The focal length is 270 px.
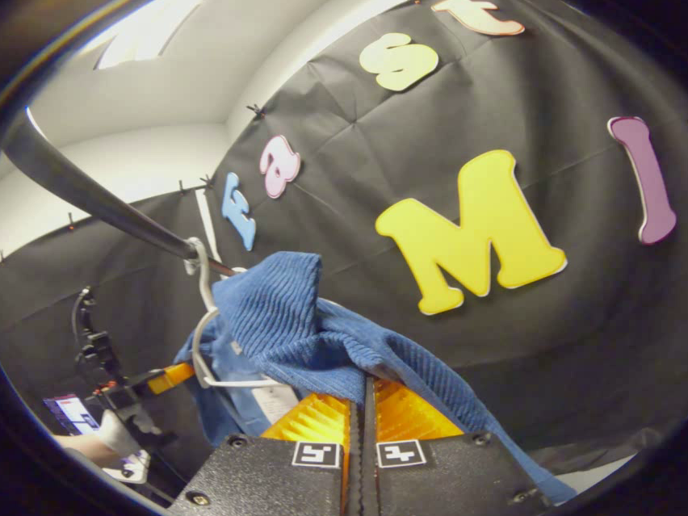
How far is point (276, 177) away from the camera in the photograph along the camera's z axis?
0.848 meters

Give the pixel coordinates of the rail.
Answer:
(83, 189)

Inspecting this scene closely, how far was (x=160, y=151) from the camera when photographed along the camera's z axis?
171.0 centimetres

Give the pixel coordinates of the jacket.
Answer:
(293,325)

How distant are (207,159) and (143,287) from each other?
4.881 ft

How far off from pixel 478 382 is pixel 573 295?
1.035 ft

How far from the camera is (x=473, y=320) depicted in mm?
485

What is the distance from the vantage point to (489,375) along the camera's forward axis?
1.530ft

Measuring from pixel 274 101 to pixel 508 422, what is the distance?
4.680 feet

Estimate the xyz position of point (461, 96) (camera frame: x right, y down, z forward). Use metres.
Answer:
(0.249, -0.410, 0.424)

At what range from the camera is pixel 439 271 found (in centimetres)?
52.2

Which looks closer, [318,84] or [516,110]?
[516,110]

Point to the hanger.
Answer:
(207, 358)

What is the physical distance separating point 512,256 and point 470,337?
0.219 m

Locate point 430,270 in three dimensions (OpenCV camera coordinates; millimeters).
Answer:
(186, 31, 535)

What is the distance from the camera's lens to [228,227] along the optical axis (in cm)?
110.3

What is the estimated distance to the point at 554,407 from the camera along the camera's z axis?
36.4cm

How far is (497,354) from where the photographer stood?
45.5 centimetres

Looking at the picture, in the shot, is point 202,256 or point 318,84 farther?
point 318,84

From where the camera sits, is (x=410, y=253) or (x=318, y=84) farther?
(x=318, y=84)
